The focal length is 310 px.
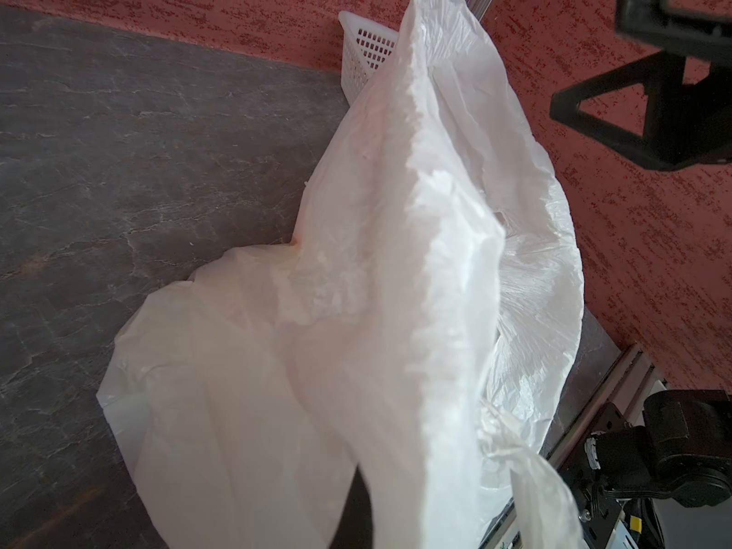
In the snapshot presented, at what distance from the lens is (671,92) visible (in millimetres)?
174

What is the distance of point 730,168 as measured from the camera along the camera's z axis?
44.1 cm

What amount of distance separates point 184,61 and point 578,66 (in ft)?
2.258

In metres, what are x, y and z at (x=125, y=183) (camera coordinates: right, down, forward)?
(-0.242, -0.086, 0.324)

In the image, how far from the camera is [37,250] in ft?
0.863

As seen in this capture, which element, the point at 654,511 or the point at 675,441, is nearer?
the point at 675,441

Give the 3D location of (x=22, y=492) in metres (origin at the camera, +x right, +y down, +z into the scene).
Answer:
(-0.203, 0.121, 0.194)

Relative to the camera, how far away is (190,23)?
49.2cm

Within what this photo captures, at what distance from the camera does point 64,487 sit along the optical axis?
20.1 cm

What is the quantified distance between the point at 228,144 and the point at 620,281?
0.726 meters

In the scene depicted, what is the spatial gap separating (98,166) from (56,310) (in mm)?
151

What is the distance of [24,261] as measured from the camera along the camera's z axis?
0.256m

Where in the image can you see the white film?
[374, 284]

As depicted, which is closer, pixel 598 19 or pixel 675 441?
pixel 675 441

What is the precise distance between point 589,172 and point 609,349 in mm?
324

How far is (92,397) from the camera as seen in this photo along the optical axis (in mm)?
229

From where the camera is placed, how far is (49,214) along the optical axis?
11.05 inches

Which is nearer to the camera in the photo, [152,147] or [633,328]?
[152,147]
